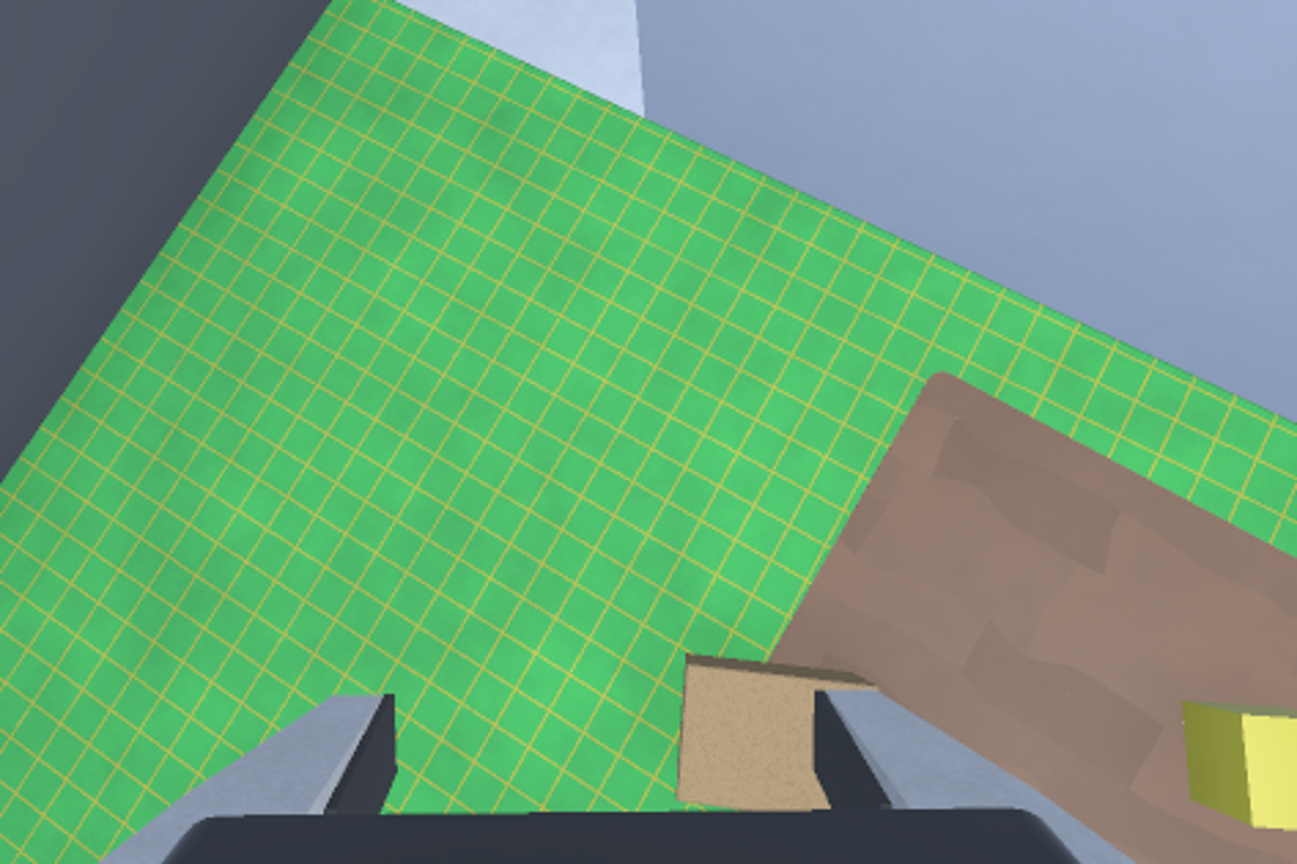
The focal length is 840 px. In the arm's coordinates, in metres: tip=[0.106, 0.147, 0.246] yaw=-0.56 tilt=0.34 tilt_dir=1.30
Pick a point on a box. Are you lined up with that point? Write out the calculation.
Box: pixel (752, 733)
Where the gripper would land: (659, 623)
Offset right in the image ≈ 0.040 m
Offset up in the image ≈ -0.042 m
Image right, in the arm's axes = (cos(yaw), sin(yaw)) = (cos(-0.56), sin(-0.56)) = (0.847, -0.531)
Image up, in the arm's axes = (-sin(yaw), cos(yaw)) = (0.531, 0.847)
Move = offset right × image right + offset up × image up = 0.040 × (0.847, -0.531) + (-0.042) × (0.531, 0.847) = (0.012, -0.057) m
New position = tip + move = (0.106, 0.147) + (0.012, -0.057) = (0.118, 0.090) m
Distance to move = √(0.012² + (-0.057)²) = 0.058 m
Lined up (within 0.02 m)? 0.058 ≥ 0.02, so no
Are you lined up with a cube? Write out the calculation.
Cube: pixel (1276, 766)
Where the gripper would land: (659, 623)
Offset right in the image ≈ 0.253 m
Offset up in the image ≈ -0.056 m
Image right, in the arm's axes = (cos(yaw), sin(yaw)) = (cos(-0.56), sin(-0.56)) = (0.847, -0.531)
Image up, in the arm's axes = (-sin(yaw), cos(yaw)) = (0.531, 0.847)
Move = offset right × image right + offset up × image up = 0.253 × (0.847, -0.531) + (-0.056) × (0.531, 0.847) = (0.185, -0.182) m
New position = tip + move = (0.106, 0.147) + (0.185, -0.182) = (0.291, -0.035) m
Distance to move = √(0.185² + (-0.182)²) = 0.260 m
Lined up (within 0.02 m)? 0.260 ≥ 0.02, so no
